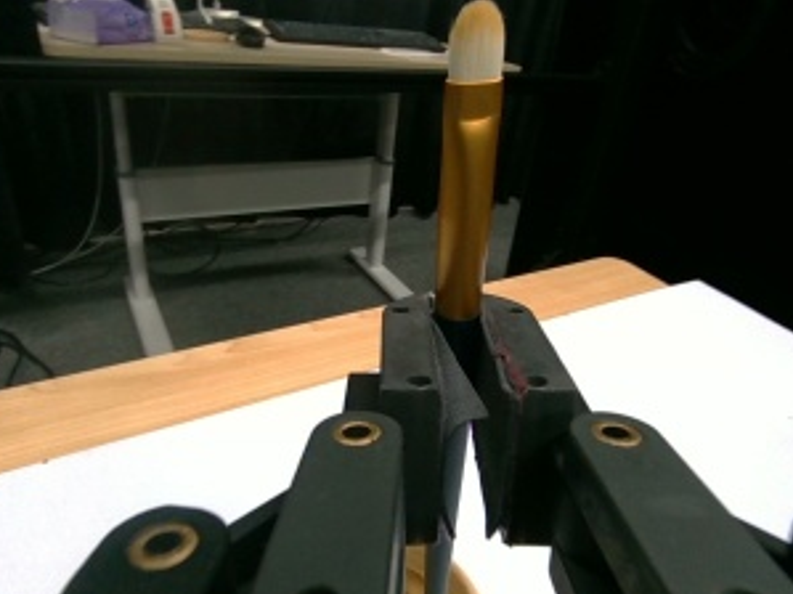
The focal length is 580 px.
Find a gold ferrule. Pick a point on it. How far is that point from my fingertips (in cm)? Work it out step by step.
Where the fingertips would meet: at (445, 354), depth ≈ 11.4 cm
Gold ferrule: at (470, 107), depth ≈ 8.8 cm
Ahead = object depth - fingertip depth = 8.8 - 11.4 = -2.6 cm
Right of the fingertips ≈ 0.2 cm
Down from the fingertips ≈ -4.0 cm
Straight-line distance = sqrt(ahead^2 + right^2 + down^2) = sqrt((-2.6)^2 + 0.2^2 + (-4.0)^2) = 4.8 cm
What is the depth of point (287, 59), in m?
1.06
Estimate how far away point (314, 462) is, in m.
0.07
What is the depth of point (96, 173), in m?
1.61
